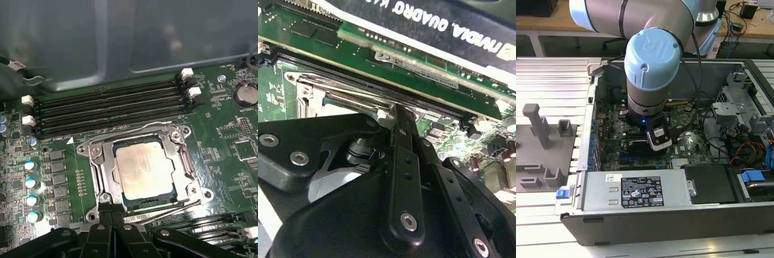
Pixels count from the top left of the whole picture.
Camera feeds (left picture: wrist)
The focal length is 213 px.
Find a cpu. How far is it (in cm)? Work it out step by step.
Location: (144, 171)
Endpoints: (139, 143), (151, 196)
Size in pixels = sqrt((151 - 139)**2 + (196 - 143)**2) = 54 px
Actual size ~ 4.4 cm
Depth = focal length * actual size / size in pixels = 213 * 4.4 / 54 = 17.4 cm
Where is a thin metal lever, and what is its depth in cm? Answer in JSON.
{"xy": [178, 209], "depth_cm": 16.7}
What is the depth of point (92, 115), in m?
0.198
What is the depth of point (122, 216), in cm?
13.7
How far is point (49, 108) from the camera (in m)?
0.204
